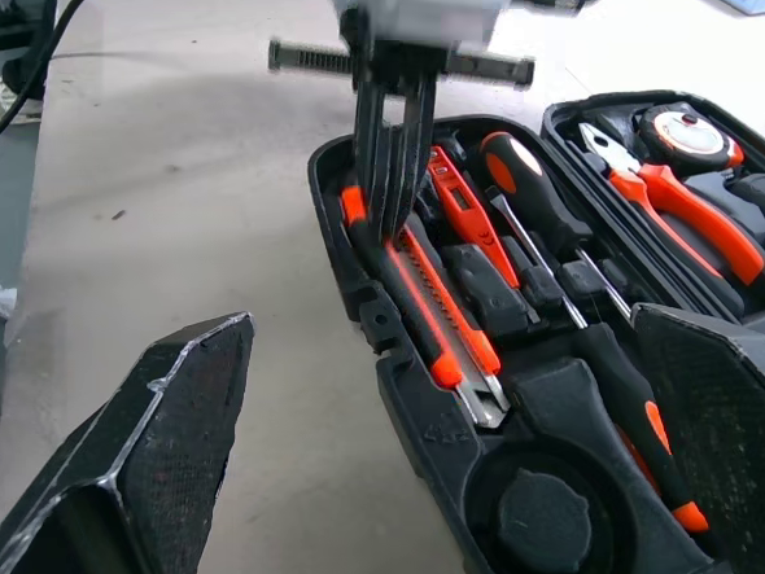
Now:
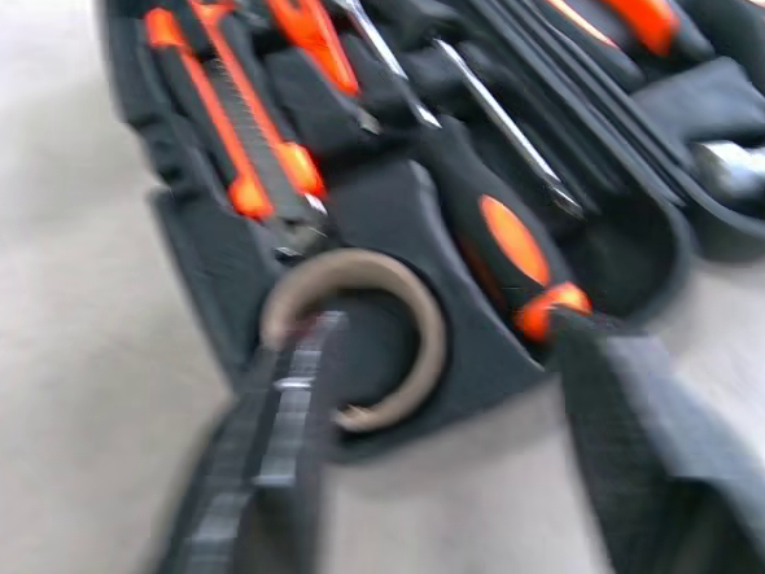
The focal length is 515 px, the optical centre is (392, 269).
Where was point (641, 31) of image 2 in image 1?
[738, 268]
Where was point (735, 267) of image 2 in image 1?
out of view
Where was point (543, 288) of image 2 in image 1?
hidden
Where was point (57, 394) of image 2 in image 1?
[276, 533]
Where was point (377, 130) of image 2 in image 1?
[539, 322]
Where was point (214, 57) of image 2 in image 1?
[400, 240]
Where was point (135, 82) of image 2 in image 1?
[339, 254]
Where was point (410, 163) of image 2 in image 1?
[579, 360]
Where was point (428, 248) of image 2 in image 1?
[602, 437]
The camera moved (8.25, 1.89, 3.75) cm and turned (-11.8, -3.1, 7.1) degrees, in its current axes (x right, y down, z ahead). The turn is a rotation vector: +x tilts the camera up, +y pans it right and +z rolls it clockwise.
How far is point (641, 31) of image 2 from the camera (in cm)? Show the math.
Same point in image 1: (738, 268)
Lens distortion: small
Without the rotation = (738, 268) rotated by (11.8, 3.1, -7.1) degrees = (782, 110)
Shift in x = 782 − 641 = 141 px
Pixels from centre = 782 − 392 = 390 px
Depth = (focal length × move right − pixels from centre × move ahead) / shift = (515 × 8.25 − 390 × 3.75) / 141 = (4248.75 − 1462.5) / 141 = 2786.25 / 141 = 19.8 cm
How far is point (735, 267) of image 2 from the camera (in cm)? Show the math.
Same point in image 1: out of view, so can't triangulate
Depth ≈ 16.8 cm
